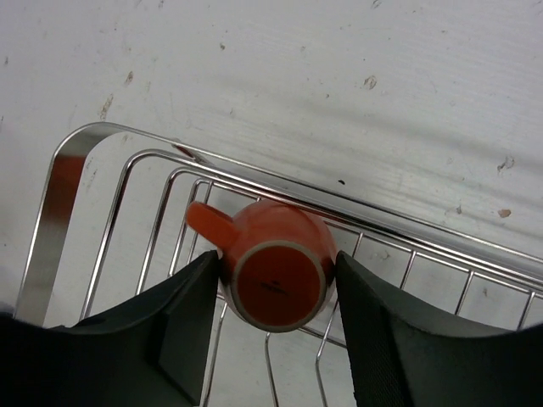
lens-to-spot at (339, 96) distance:
200 mm.
additional distance the spot at (214, 326) beyond the spot at (462, 104):
38 mm.
camera range to the spot at (448, 166):
191 mm.
depth reading for the spot at (124, 221):
235 mm.
range to the spot at (193, 238):
223 mm.
the spot at (176, 292) depth (from camera):
93 mm.
